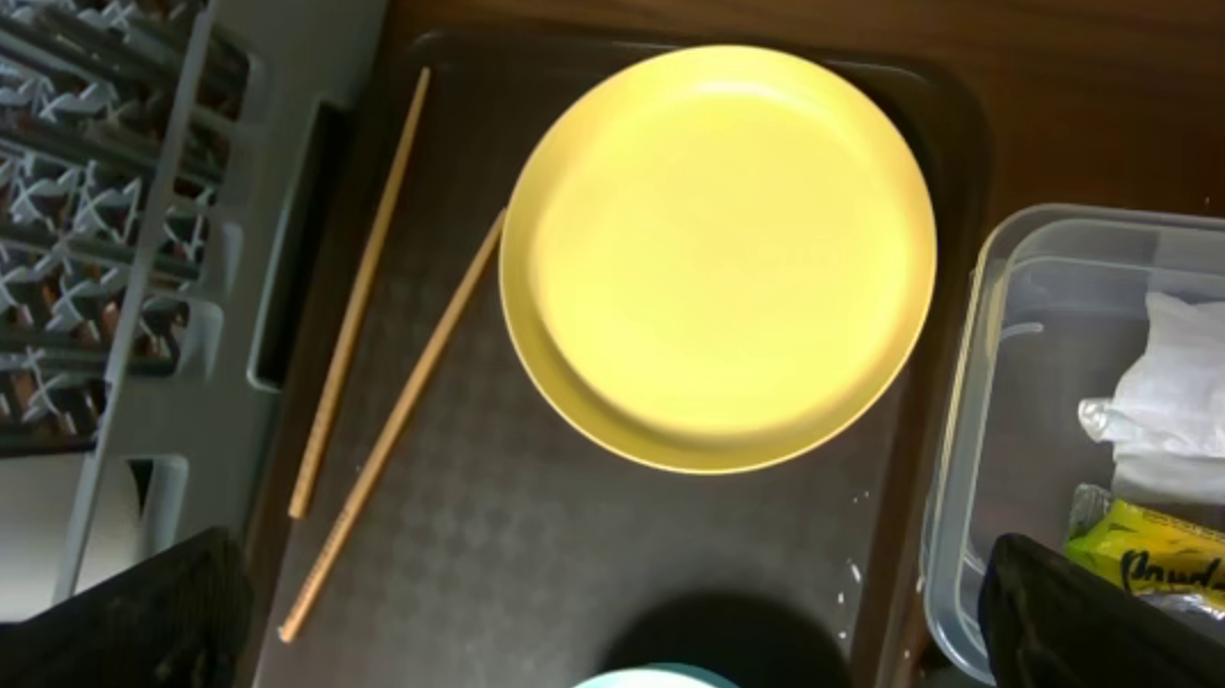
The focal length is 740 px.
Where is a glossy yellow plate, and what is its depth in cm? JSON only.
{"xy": [721, 245], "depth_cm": 33.5}
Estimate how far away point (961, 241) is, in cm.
30.9
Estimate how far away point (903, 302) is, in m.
0.31
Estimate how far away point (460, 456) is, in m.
0.36
